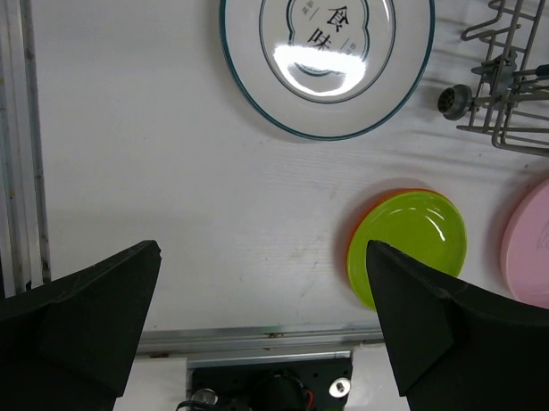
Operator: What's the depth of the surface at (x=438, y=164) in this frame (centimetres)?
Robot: 39.6 cm
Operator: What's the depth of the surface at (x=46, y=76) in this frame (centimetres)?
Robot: 29.7 cm
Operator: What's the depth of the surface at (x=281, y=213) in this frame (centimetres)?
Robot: 37.1 cm
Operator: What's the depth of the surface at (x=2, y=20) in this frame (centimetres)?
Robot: 28.8 cm
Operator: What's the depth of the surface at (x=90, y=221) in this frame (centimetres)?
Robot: 33.4 cm
